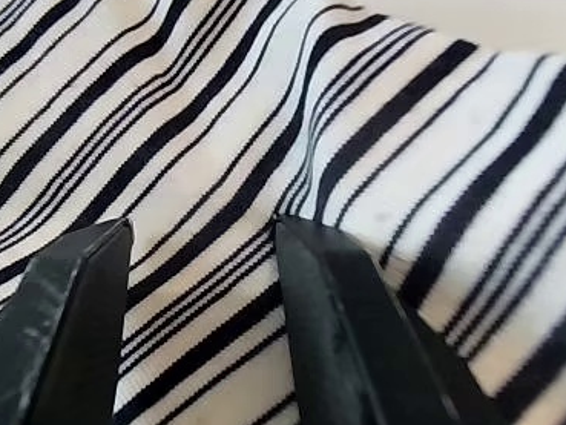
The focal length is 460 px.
Of pixel 75,49 and pixel 439,86, nearest the camera position is pixel 439,86.
Pixel 290,161 appears at a camera distance of eleven centimetres.
The camera sees pixel 112,264 at a depth of seven centimetres.
